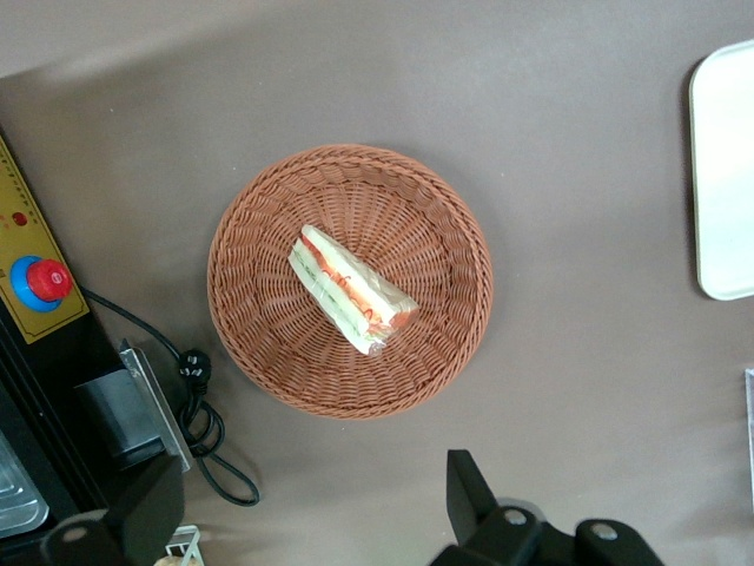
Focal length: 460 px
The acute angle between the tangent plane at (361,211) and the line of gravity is 88 deg.
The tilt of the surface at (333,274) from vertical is 49 deg.
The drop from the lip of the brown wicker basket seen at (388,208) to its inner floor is 44 millimetres.
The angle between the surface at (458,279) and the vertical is 32 deg.
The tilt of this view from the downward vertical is 15 deg.
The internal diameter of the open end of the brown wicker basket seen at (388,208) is 273 millimetres.
